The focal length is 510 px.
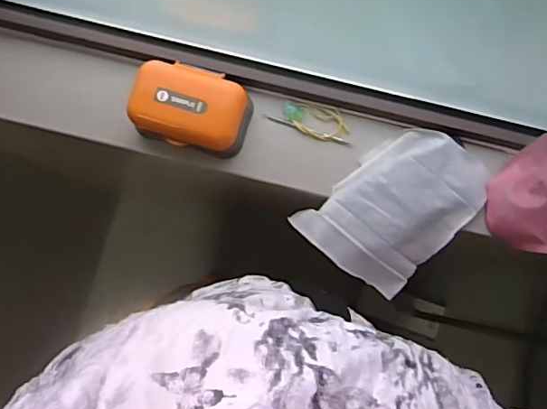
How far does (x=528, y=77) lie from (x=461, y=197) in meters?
0.156

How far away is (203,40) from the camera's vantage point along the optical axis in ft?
2.083

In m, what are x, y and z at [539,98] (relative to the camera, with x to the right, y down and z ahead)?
(0.305, -0.121, 0.555)

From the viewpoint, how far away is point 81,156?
1.476m

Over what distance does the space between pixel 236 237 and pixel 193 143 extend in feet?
3.160

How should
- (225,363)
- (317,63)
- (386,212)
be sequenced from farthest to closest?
1. (317,63)
2. (386,212)
3. (225,363)

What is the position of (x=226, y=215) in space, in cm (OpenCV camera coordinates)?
(-12.9, 3.3, 152.3)

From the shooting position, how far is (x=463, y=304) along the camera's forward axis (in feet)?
4.532

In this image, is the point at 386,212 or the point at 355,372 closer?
the point at 355,372

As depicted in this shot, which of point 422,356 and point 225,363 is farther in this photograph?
point 422,356

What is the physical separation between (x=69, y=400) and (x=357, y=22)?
51.3 cm

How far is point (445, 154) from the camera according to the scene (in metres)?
0.562

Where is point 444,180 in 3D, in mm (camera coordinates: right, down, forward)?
(196, -28, 562)

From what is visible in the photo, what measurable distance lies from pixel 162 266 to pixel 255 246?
29.6cm

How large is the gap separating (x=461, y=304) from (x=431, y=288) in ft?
0.356

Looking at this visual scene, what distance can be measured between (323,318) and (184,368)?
11.8 centimetres

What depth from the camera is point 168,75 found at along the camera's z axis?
567mm

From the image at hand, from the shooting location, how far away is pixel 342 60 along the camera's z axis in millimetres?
620

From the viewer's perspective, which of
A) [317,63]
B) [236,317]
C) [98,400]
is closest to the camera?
[98,400]

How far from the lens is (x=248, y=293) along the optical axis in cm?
45.0

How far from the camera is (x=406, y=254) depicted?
576 mm

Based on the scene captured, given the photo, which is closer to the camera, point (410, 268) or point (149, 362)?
point (149, 362)

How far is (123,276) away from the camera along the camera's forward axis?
62.16 inches
